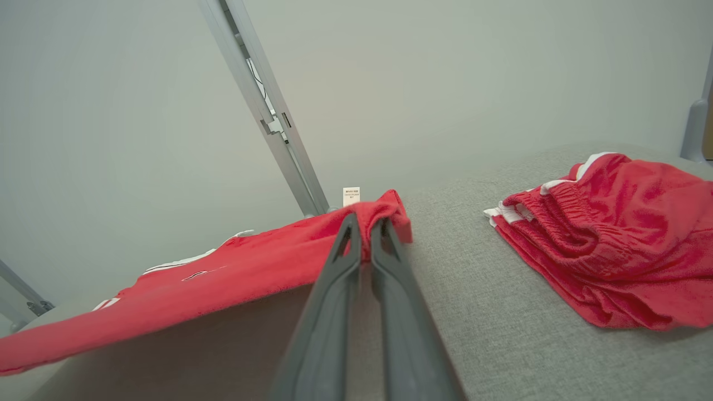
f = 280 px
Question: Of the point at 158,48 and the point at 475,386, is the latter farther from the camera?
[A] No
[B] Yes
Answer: [A]

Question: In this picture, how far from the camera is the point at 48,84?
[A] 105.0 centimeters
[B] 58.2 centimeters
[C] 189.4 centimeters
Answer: [B]

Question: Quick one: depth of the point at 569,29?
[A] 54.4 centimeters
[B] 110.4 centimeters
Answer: [A]

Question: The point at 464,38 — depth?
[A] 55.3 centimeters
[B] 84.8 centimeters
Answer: [A]

